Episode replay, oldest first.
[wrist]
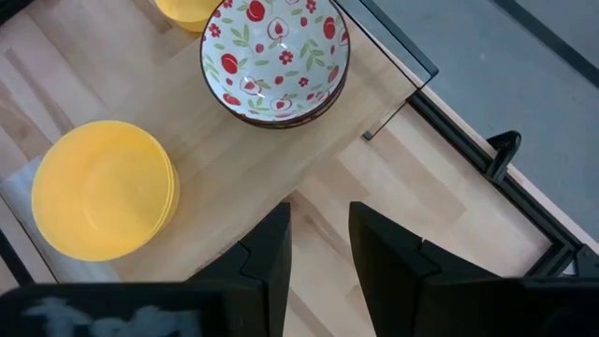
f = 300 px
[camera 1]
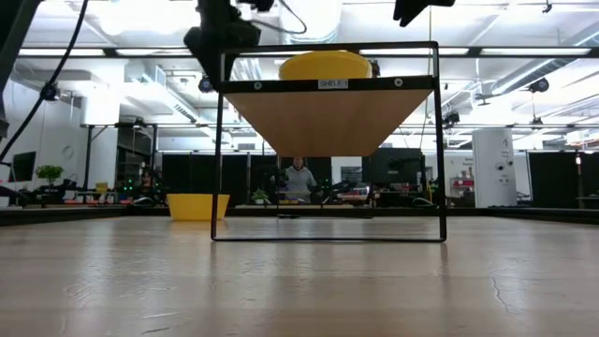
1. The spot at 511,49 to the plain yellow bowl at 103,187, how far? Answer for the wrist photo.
179.1 cm.
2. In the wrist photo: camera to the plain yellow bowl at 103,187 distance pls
29.0 cm.
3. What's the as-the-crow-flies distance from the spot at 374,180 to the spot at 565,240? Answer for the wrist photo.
27.2 cm.
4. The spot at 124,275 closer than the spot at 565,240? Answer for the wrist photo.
Yes.
